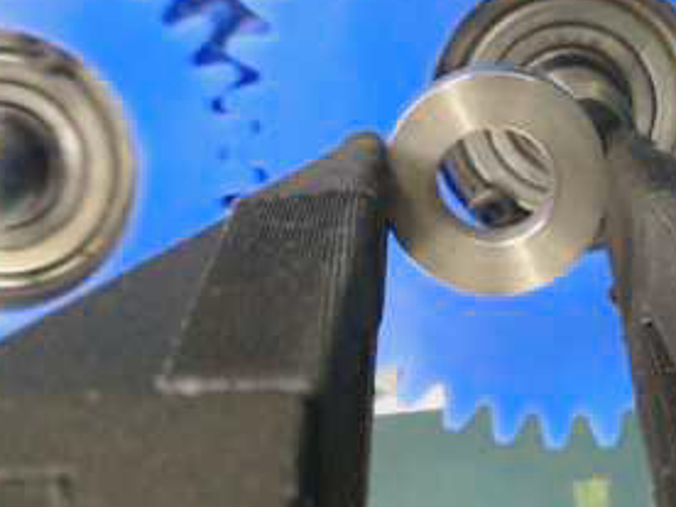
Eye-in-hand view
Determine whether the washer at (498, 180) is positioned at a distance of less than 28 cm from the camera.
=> Yes.
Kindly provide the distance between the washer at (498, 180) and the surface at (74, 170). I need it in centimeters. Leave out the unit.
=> 5.1
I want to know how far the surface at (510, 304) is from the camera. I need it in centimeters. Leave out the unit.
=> 19.4
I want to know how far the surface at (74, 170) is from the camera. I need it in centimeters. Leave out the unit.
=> 19.3
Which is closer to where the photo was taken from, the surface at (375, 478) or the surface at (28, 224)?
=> surface at (28, 224)
